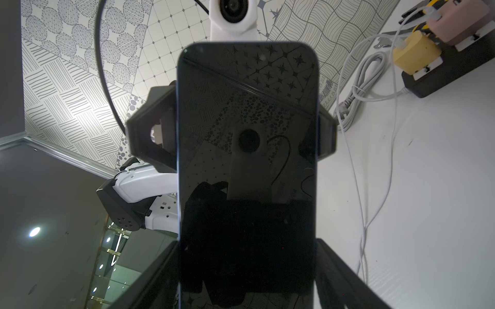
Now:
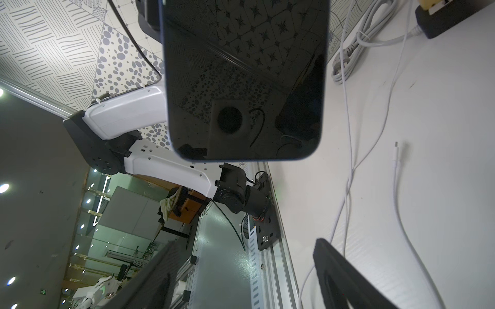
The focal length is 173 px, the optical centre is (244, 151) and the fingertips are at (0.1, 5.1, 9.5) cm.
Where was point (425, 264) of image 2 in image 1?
out of view
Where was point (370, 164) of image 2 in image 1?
[381, 224]
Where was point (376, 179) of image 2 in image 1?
[389, 242]
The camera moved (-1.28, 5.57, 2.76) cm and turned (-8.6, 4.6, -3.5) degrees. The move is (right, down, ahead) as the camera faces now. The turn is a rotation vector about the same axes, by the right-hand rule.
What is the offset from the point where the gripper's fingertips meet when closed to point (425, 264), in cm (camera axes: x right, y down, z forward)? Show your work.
In image 1: out of view, so can't triangulate
Estimated depth ≈ 17.2 cm
Right of the camera ≈ 18.0 cm
Down from the camera ≈ 10.5 cm
From the fingertips = (right, down, depth) - fingertips = (18.0, 10.5, 17.2) - (0.1, 5.1, 9.5) = (17.9, 5.4, 7.7) cm
Between the fingers? no
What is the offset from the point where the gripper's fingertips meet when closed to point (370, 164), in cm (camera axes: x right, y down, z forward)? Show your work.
In image 1: (381, 224)
Lens distortion: small, but non-square pixels can throw off triangulation
Estimated depth ≈ 26.7 cm
Right of the camera = (x - centre x) · depth / focal length = (370 - 244) · 26.7 / 173 = 19.4 cm
Down from the camera = (y - centre y) · depth / focal length = (164 - 151) · 26.7 / 173 = 2.0 cm
From the fingertips = (right, down, depth) - fingertips = (19.4, 2.0, 26.7) - (0.1, 5.1, 9.5) = (19.3, -3.1, 17.2) cm
Between the fingers? no
